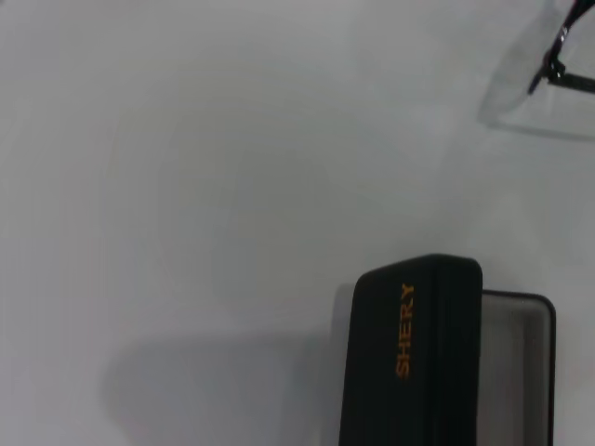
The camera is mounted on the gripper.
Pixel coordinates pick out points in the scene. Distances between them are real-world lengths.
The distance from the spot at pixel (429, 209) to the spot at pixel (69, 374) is 0.297 m.
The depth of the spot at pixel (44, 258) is 0.428 m.
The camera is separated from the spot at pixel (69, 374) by 0.413 m.
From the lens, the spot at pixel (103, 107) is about 0.451 m away.
